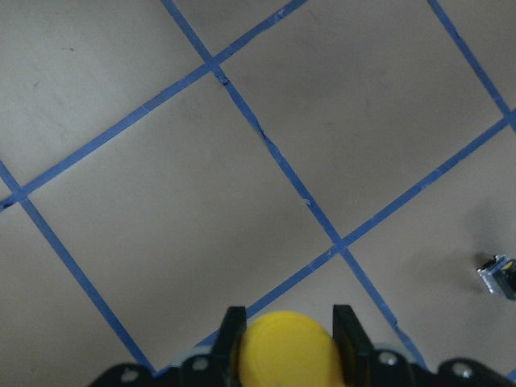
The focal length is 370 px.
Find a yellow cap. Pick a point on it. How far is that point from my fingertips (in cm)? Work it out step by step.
Where the fingertips would meet: at (287, 331), depth ~ 16.0 cm
Yellow cap: at (287, 351), depth ~ 12.9 cm
Forward = object depth - fingertip depth = 12.9 - 16.0 = -3.1 cm
Right of the fingertips ~ -0.2 cm
Down from the fingertips ~ -0.5 cm
Straight-line distance = sqrt(forward**2 + right**2 + down**2) = sqrt((-3.1)**2 + (-0.2)**2 + (-0.5)**2) = 3.1 cm
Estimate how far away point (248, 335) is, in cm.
13.5
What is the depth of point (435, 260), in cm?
41.2
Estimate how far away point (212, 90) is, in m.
0.394
